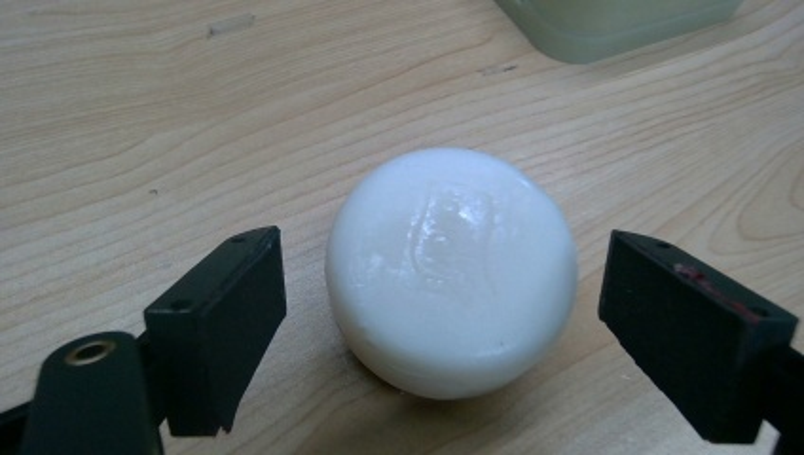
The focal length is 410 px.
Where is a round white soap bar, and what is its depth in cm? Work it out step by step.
Location: (454, 268)
Opposite edges: (451, 148), (451, 397)
Size in the image = 397 - 148 = 249 px
Real size ≈ 6.4 cm
Distance = focal length · real size / size in the image = 410 · 6.4 / 249 = 10.5 cm
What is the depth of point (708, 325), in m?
0.068
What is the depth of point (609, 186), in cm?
15.8
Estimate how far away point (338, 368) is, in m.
0.121
